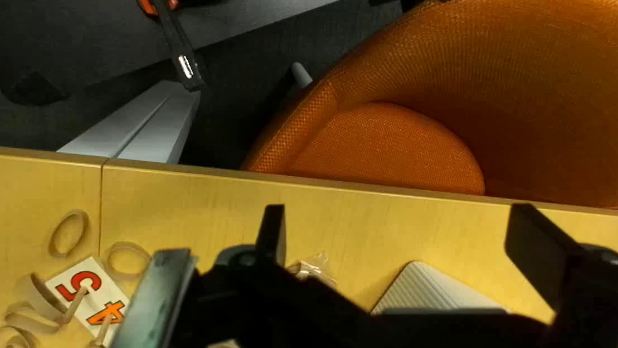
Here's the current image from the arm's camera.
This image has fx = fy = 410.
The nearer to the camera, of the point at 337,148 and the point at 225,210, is the point at 225,210.
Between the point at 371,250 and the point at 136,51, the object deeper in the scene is the point at 371,250.
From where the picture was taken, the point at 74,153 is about 433 mm away.
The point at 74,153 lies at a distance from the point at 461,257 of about 455 mm.
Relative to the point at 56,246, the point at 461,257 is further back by 88 mm.
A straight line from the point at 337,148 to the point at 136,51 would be 316 mm long.
